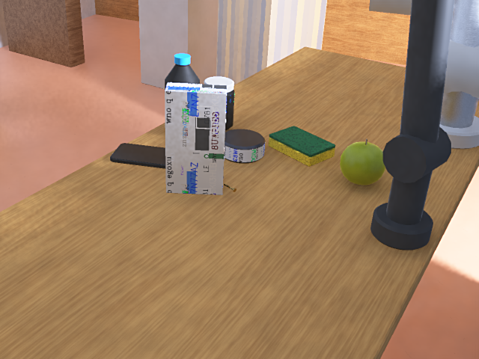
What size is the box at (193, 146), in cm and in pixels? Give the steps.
Actual size ≈ 18.3 cm
Endpoints: (191, 193), (196, 84)
Size in pixels = √((196 − 191)² + (193 − 84)²) = 109 px
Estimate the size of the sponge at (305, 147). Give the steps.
Actual size ≈ 11.9 cm
Endpoints: (273, 133), (328, 158)
Size in pixels = √((328 − 273)² + (158 − 133)²) = 60 px
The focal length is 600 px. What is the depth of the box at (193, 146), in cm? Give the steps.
Distance = focal length × actual size / size in pixels = 600 × 18.3 / 109 = 100.7 cm
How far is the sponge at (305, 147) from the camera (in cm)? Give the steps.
Distance = focal length × actual size / size in pixels = 600 × 11.9 / 60 = 119.0 cm
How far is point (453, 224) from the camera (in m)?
2.13
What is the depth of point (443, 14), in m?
0.74
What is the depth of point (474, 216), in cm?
218.4
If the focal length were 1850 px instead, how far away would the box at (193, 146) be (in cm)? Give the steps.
Distance = focal length × actual size / size in pixels = 1850 × 18.3 / 109 = 310.6 cm
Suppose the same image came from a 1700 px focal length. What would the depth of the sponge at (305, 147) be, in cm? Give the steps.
Distance = focal length × actual size / size in pixels = 1700 × 11.9 / 60 = 337.2 cm
